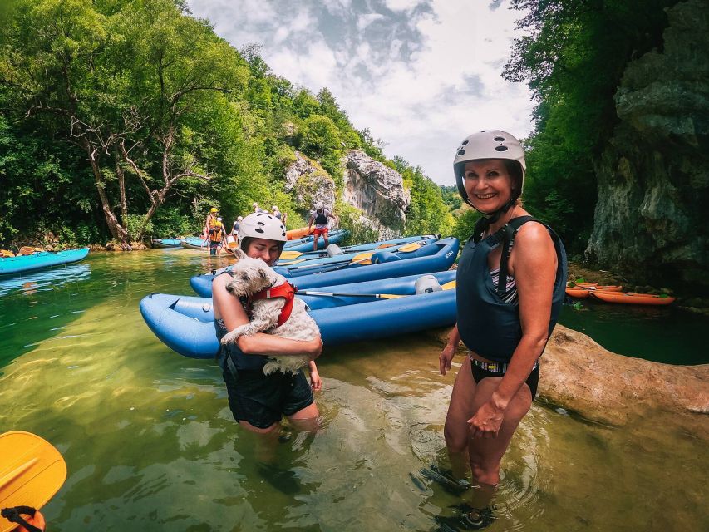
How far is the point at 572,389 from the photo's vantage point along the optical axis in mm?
2914

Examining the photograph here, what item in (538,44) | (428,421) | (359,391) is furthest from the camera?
(538,44)

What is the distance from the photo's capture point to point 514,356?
1347 mm

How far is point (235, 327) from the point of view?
5.65ft

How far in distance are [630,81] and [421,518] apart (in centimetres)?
849

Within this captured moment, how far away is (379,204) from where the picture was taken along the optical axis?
44688 millimetres

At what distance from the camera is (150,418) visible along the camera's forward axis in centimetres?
281

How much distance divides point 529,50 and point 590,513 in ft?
41.3

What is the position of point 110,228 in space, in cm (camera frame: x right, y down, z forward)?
(-1047, -163, 1559)

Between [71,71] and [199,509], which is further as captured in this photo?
[71,71]

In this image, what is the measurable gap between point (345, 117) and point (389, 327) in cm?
5093

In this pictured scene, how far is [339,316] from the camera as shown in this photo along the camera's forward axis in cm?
383

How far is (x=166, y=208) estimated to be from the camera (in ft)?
61.1

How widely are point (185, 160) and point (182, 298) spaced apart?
15.8 meters

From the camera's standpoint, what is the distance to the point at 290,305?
1.82 m

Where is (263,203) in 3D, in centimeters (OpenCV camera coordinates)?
(-602, -413, 2389)

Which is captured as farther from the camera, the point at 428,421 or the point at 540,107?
the point at 540,107

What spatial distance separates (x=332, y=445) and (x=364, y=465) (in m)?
0.27

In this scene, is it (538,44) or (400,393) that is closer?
(400,393)

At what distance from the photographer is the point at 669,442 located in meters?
2.31

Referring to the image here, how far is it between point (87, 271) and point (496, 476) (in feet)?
37.2

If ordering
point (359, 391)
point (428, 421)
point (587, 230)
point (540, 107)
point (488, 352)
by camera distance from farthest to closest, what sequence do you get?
point (540, 107) → point (587, 230) → point (359, 391) → point (428, 421) → point (488, 352)

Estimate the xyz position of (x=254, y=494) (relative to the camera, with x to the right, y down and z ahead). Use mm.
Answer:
(-556, 1272, 2021)
